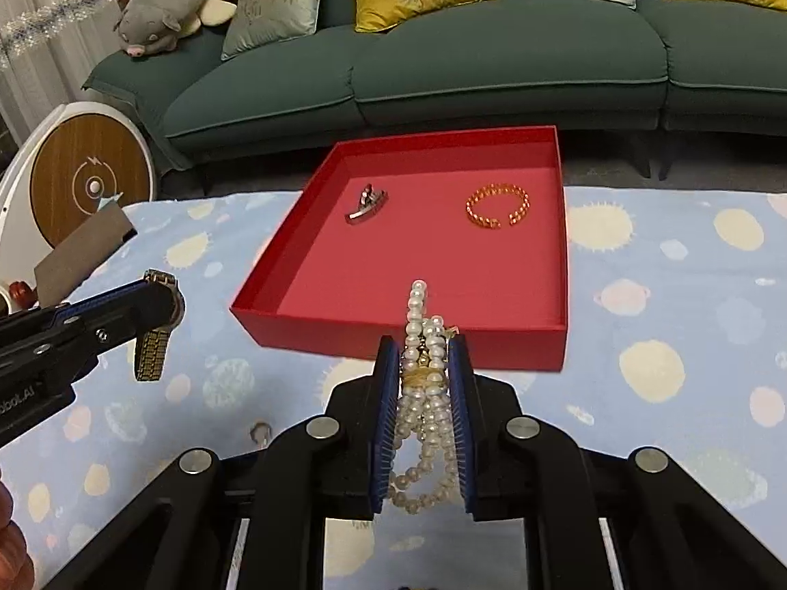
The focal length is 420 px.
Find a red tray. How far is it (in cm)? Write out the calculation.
Pixel: (328, 285)
Endpoints: (266, 248), (565, 248)
Size in pixels = 565 - 266 = 299 px
True size ≈ 25.4 cm
Distance = focal length × true size / size in pixels = 420 × 25.4 / 299 = 35.7 cm
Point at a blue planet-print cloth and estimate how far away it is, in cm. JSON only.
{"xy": [757, 354], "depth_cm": 21.5}
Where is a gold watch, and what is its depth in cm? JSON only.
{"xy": [149, 350], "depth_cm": 15.2}
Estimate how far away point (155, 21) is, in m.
1.012
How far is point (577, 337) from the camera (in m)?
0.270
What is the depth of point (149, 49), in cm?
106.5
